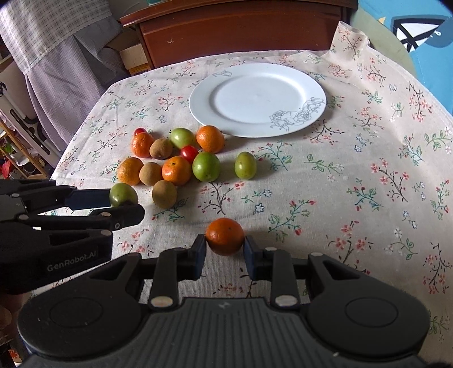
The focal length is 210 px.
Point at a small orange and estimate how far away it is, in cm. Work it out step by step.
Location: (224, 236)
Endpoints: (216, 219), (234, 253)
Size in the image = sqrt((234 - 216)^2 + (253 - 219)^2) = 38 px
Actual size: about 2.6 cm
Distance from the camera = focal length * actual size / size in the image = 210 * 2.6 / 38 = 14.4 cm
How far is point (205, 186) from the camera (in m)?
0.222
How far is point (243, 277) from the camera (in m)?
0.160
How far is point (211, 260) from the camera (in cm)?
17.3
